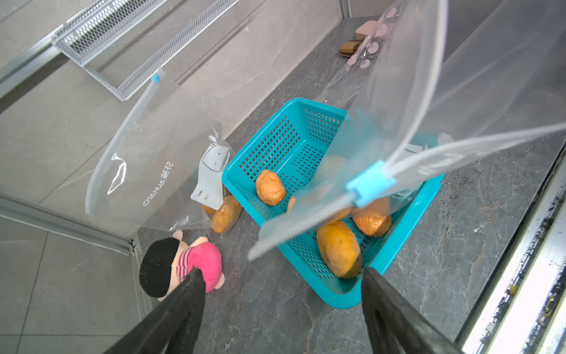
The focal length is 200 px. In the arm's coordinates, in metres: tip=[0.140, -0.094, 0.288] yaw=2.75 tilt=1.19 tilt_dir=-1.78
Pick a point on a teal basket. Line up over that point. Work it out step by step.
Teal basket: at (287, 146)
Where the gripper would land: (361, 319)
Error right in the picture ≈ -0.097 m
Error up in the picture ≈ 0.346 m
Picture right, in the arm's axes = (cos(yaw), sin(yaw)) = (cos(2.75), sin(2.75)) = (-0.924, 0.382)
Picture up, in the arm's axes = (-sin(yaw), cos(yaw)) = (-0.382, -0.924)
Move = error right × picture right + error up × picture up = -0.097 × (-0.924, 0.382) + 0.346 × (-0.382, -0.924) = (-0.043, -0.357) m
Target = tip + move = (0.140, -0.094) + (-0.043, -0.357) = (0.097, -0.451) m
Length of the move = √((-0.043)² + (-0.357)²) = 0.360 m
Lined up already (within 0.02 m)? 0.360 ≥ 0.02, so no
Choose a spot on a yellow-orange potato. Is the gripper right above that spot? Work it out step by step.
Yellow-orange potato: at (270, 188)
Where the gripper would land: (361, 319)
Error right in the picture ≈ -0.132 m
Error up in the picture ≈ 0.221 m
Picture right, in the arm's axes = (cos(yaw), sin(yaw)) = (cos(2.75), sin(2.75)) = (-0.924, 0.382)
Picture up, in the arm's axes = (-sin(yaw), cos(yaw)) = (-0.382, -0.924)
Move = error right × picture right + error up × picture up = -0.132 × (-0.924, 0.382) + 0.221 × (-0.382, -0.924) = (0.038, -0.255) m
Target = tip + move = (0.140, -0.094) + (0.038, -0.255) = (0.178, -0.349) m
Length of the move = √(0.038² + (-0.255)²) = 0.258 m
Lined up (within 0.02 m)? 0.258 ≥ 0.02, so no
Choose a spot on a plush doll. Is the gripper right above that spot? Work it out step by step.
Plush doll: at (169, 258)
Where the gripper would land: (361, 319)
Error right in the picture ≈ -0.357 m
Error up in the picture ≈ 0.106 m
Picture right, in the arm's axes = (cos(yaw), sin(yaw)) = (cos(2.75), sin(2.75)) = (-0.924, 0.382)
Picture up, in the arm's axes = (-sin(yaw), cos(yaw)) = (-0.382, -0.924)
Move = error right × picture right + error up × picture up = -0.357 × (-0.924, 0.382) + 0.106 × (-0.382, -0.924) = (0.289, -0.234) m
Target = tip + move = (0.140, -0.094) + (0.289, -0.234) = (0.429, -0.328) m
Length of the move = √(0.289² + (-0.234)²) = 0.372 m
Lined up (within 0.02 m)? 0.372 ≥ 0.02, so no
